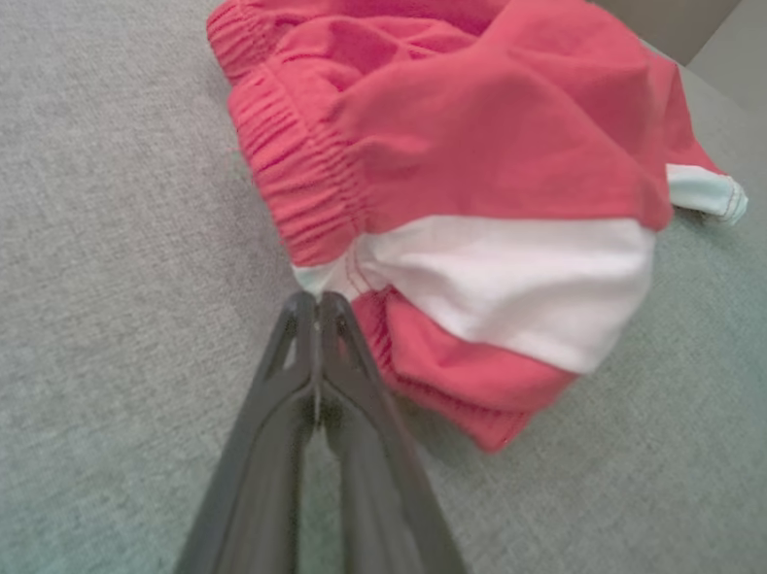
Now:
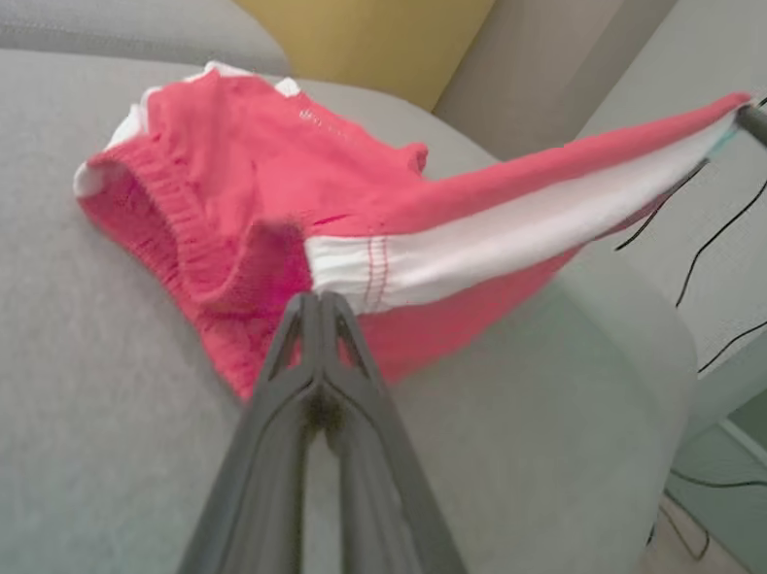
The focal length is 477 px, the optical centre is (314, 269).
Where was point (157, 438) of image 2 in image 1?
hidden
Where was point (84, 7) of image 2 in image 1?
out of view
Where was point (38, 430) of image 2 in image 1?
[143, 310]
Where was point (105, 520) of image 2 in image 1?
[231, 429]
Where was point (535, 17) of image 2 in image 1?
out of view
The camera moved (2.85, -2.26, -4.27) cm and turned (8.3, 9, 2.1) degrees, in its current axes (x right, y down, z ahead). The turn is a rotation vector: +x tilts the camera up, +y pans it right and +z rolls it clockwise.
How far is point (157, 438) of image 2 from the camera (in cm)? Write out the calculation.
Match in image 1: hidden, so can't triangulate
Depth by eye: about 15.7 cm
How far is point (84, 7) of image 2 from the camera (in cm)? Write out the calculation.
Match in image 1: out of view, so can't triangulate
Depth by eye: about 52.1 cm
